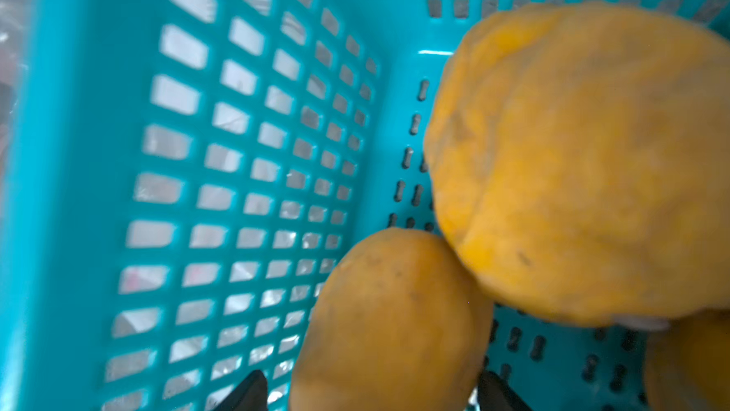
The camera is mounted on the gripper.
Question: How should I move — left/right, up/down — so the gripper aims at the potato at x=389, y=340 (millimetres)? Answer in JSON. Count right and down as positive.
Answer: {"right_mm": 3, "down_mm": -25}

Question: In this picture, the teal basket at x=60, y=191 is left of the gripper or right? Answer in JSON.
Answer: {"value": "left"}

Question: Estimate how far from the lens the potato at x=389, y=340 is. [millimetres] Answer in JSON.
Answer: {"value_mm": 79}

